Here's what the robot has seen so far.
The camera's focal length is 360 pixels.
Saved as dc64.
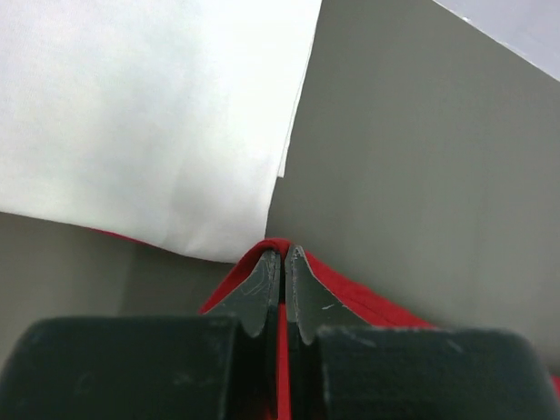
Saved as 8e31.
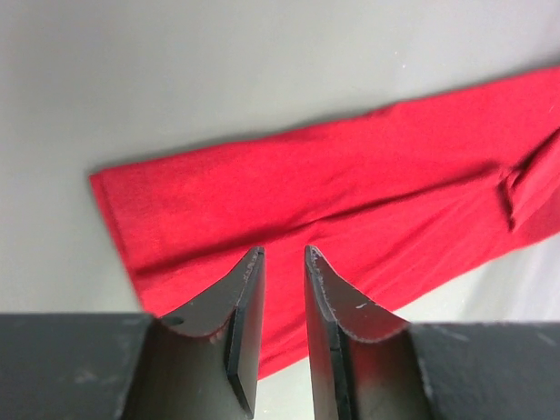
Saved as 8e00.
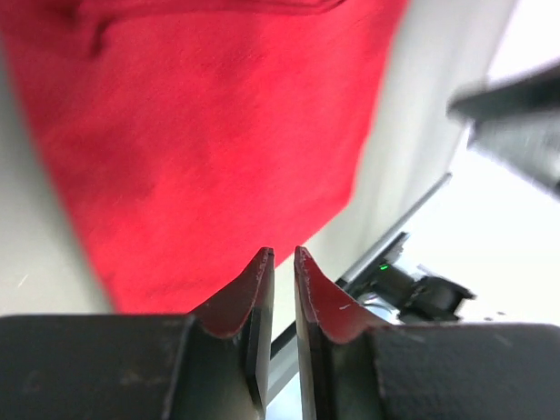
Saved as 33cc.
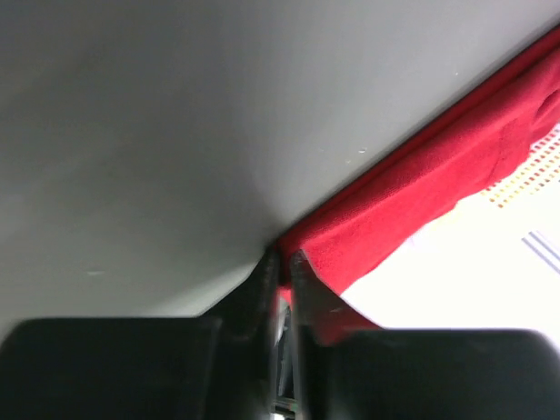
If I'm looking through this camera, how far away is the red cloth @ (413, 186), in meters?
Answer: About 0.157 metres
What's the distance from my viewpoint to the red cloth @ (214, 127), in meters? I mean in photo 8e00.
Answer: About 0.165 metres
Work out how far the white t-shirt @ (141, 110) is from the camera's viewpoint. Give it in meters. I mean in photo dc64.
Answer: About 0.186 metres
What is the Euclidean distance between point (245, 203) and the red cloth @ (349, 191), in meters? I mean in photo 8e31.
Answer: About 0.093 metres
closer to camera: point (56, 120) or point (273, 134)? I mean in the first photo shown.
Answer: Point (56, 120)
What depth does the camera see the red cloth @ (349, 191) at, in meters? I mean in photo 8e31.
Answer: About 0.301 metres
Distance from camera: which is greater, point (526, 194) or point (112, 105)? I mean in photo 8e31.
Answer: Point (526, 194)
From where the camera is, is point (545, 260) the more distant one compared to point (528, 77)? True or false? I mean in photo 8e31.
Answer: True
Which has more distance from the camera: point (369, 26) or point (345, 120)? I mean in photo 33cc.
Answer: Point (345, 120)
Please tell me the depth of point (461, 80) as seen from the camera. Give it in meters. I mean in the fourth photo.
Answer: About 0.138 metres
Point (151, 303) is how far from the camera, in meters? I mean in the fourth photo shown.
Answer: About 0.112 metres
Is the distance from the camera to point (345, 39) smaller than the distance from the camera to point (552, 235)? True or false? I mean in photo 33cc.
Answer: True
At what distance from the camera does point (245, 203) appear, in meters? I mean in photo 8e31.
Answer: About 0.264 metres
